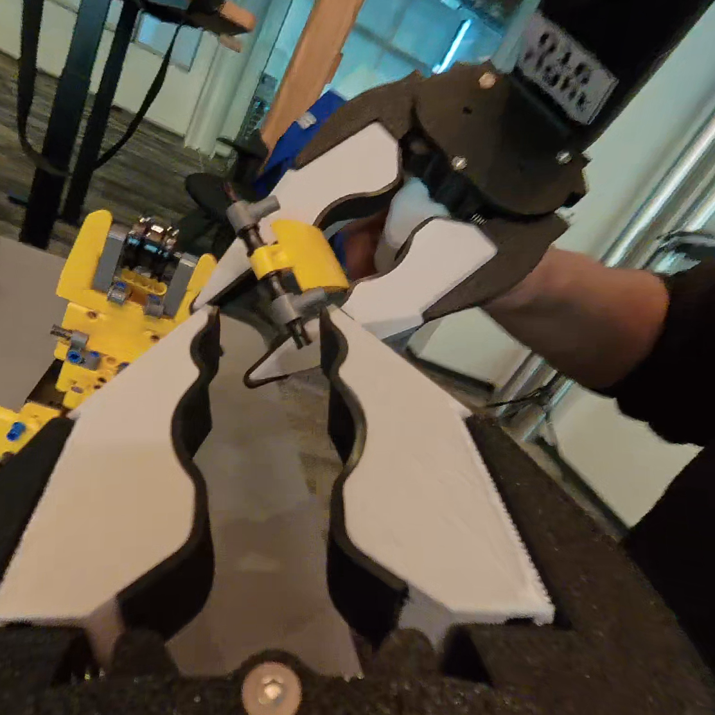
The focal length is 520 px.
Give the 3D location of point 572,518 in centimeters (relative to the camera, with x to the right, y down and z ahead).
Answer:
(3.0, 2.3, 8.1)

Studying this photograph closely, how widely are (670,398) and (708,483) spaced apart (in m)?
0.07

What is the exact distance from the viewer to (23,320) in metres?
0.31

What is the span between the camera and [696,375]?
370mm

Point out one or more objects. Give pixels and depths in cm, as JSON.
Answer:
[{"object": "panel", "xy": [308, 257], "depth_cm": 16.4}, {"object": "part-built yellow model", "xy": [118, 314], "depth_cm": 23.8}]

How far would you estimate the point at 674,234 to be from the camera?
2542 millimetres

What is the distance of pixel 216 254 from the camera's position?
2.25 metres

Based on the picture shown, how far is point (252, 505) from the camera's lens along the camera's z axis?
11.17 inches

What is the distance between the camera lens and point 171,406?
91mm

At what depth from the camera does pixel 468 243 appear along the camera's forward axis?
19.9 cm

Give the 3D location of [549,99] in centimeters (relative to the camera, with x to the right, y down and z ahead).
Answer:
(7.1, -10.1, 22.1)

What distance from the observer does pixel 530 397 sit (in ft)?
9.63
